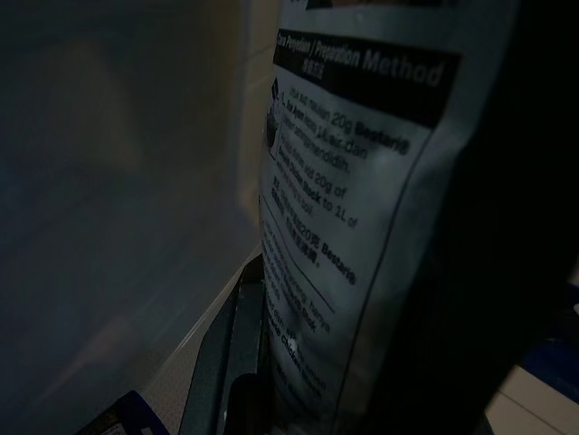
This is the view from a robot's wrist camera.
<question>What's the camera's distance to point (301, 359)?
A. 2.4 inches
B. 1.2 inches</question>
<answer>A</answer>
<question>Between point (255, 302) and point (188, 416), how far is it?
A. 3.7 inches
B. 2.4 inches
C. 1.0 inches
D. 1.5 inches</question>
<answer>C</answer>
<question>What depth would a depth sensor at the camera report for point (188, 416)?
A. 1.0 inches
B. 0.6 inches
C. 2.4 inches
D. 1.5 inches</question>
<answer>C</answer>
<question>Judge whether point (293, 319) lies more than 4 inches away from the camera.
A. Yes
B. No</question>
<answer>B</answer>
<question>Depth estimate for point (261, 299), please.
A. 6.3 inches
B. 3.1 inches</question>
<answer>B</answer>
